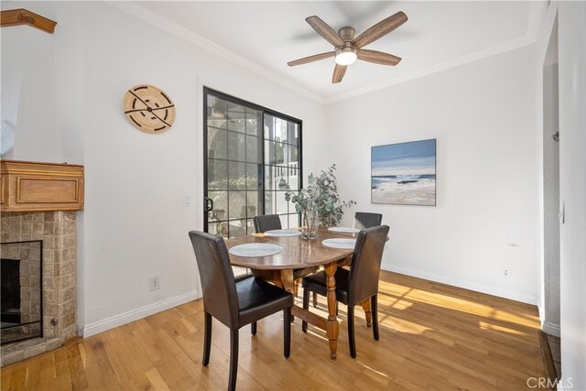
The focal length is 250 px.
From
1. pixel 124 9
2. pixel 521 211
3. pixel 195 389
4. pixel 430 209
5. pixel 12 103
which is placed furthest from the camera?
pixel 430 209

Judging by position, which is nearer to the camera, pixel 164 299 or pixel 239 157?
pixel 164 299

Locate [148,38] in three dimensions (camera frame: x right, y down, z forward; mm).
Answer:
(-1339, -1462, 2340)

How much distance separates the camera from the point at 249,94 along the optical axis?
10.6 feet

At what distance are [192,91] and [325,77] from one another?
73.1 inches

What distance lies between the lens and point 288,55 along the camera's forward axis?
2.98 meters

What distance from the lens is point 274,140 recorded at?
12.2 feet

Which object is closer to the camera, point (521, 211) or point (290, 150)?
point (521, 211)

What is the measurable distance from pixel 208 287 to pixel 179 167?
57.1 inches

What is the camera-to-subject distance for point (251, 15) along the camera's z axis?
7.54 feet

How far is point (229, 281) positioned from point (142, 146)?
1.65 metres

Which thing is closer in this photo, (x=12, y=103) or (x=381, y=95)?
(x=12, y=103)

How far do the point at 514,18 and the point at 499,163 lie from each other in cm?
137

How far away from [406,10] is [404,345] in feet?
9.06

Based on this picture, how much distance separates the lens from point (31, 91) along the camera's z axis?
6.14 ft

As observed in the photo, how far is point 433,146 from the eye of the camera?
317cm

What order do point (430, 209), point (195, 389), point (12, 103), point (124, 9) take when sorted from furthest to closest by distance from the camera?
point (430, 209)
point (124, 9)
point (12, 103)
point (195, 389)

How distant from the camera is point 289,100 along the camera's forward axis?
3812mm

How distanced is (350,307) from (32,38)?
309cm

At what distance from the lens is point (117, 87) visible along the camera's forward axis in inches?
84.7

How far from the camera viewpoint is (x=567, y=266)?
1256 millimetres

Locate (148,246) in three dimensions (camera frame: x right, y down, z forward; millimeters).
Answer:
(-1341, 477, 2344)

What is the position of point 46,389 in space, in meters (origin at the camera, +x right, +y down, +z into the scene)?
(-1.44, 1.14, 1.47)
